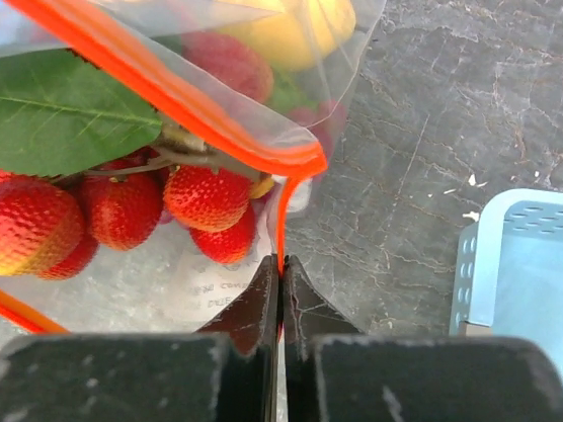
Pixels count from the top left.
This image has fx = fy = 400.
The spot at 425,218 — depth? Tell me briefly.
It's 26.7 cm away.

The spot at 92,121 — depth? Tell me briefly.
It's 11.6 cm away.

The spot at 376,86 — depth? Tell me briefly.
It's 28.7 cm away.

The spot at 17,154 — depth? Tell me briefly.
It's 11.6 cm away.

